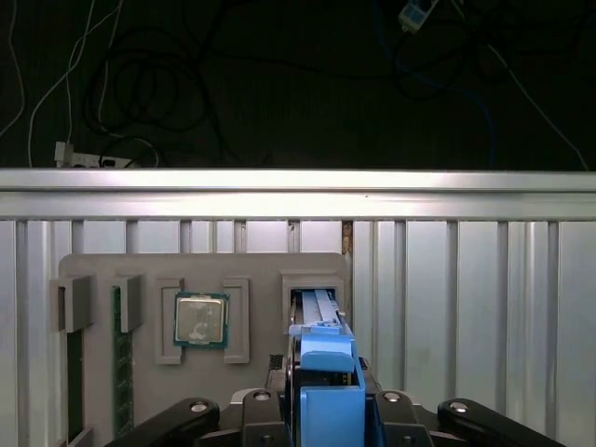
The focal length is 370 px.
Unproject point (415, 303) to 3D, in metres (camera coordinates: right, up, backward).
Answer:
(0.089, -0.057, -0.279)

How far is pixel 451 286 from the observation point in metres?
0.279

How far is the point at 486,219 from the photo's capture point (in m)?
0.279

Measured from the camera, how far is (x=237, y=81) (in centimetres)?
109.6

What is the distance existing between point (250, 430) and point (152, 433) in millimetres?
25

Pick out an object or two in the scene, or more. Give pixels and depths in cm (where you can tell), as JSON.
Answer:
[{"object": "grey tray", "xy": [187, 265], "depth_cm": 26.2}, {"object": "RAM sticks", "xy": [119, 373], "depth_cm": 24.3}, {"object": "disk", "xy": [321, 321]}, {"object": "raised slot walls", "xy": [287, 302], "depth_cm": 23.5}, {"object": "bare table", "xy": [466, 326], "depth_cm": 28.0}, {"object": "CPU", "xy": [200, 319], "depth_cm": 25.2}]

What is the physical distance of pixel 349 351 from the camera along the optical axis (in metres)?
0.126

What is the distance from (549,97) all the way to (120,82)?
1.317 metres

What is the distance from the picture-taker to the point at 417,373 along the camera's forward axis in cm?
27.9

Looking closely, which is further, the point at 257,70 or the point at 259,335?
the point at 257,70

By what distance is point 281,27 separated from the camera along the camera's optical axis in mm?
1095

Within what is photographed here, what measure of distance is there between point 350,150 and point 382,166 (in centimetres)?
10.8

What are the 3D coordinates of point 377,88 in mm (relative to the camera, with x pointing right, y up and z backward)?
(241, 423, -1112)

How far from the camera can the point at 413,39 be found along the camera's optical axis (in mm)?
1112

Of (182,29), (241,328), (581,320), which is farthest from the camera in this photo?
(182,29)

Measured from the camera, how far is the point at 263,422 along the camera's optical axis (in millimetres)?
91

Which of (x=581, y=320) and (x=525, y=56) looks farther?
(x=525, y=56)

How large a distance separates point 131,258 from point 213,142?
890 millimetres
